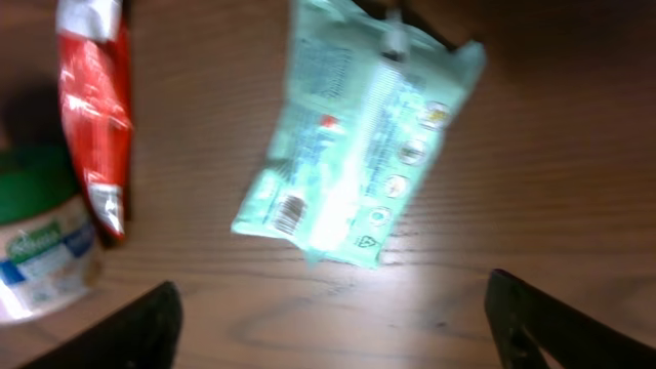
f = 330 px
For the green glove package near (x=379, y=83), what's the left/right correction for the gripper? Roughly is fine. Tell me briefly. From here, 2 centimeters to the right.
For the green-lidded jar near (x=48, y=244), what's the left/right correction for the gripper? Roughly is fine. Tell me briefly. From here, 15 centimeters to the left.
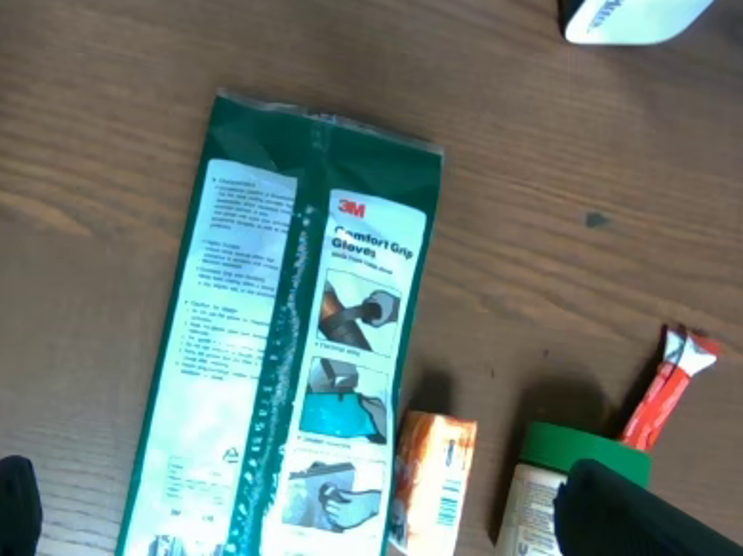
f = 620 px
For the green glove package near (x=254, y=528), what's the left/right correction for the gripper? Roughly is fine. Tell me briefly. From here, 2 centimeters to the left.
For the small orange box near (x=435, y=452), what's the left/right correction for the gripper? Roughly is fine. Tell me briefly. From here, 7 centimeters to the right.
